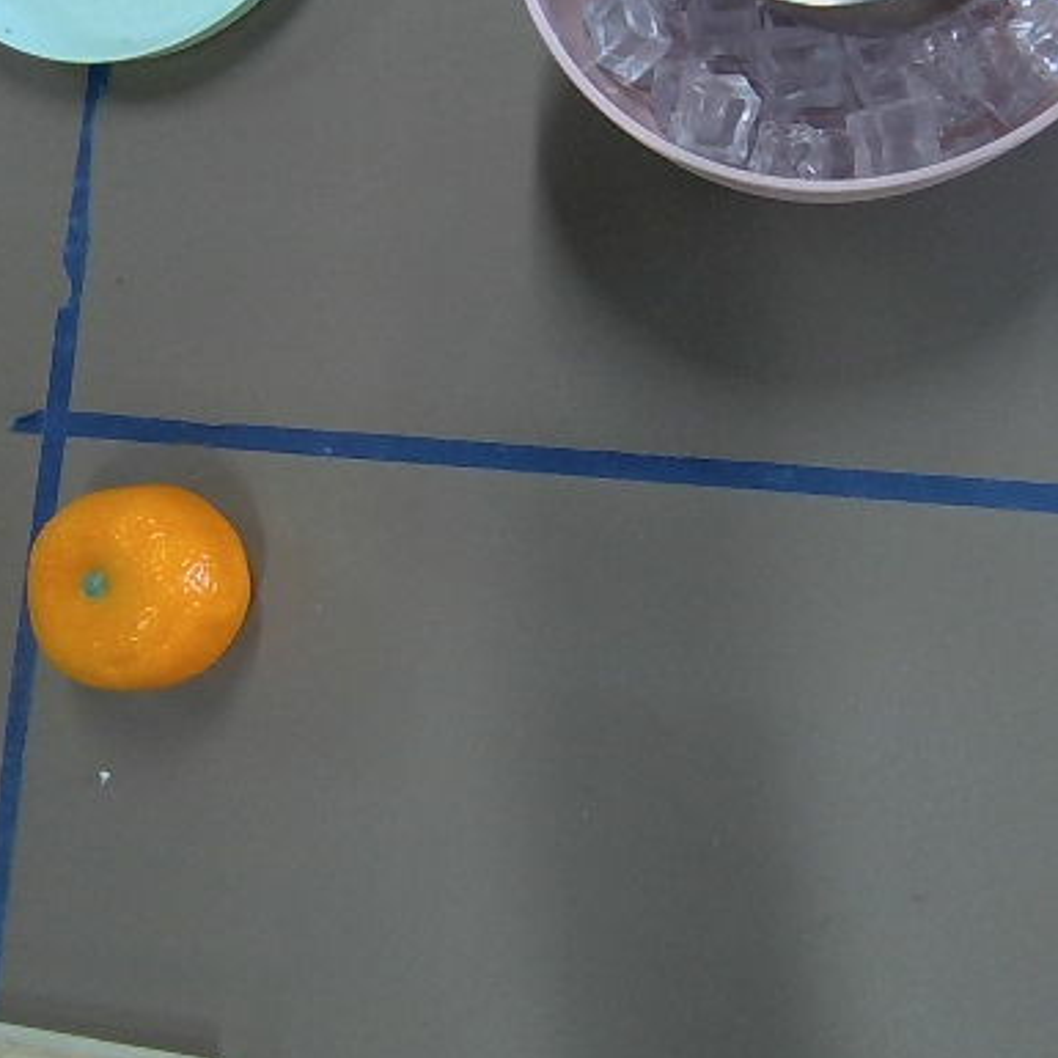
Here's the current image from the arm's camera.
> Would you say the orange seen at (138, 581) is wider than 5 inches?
no
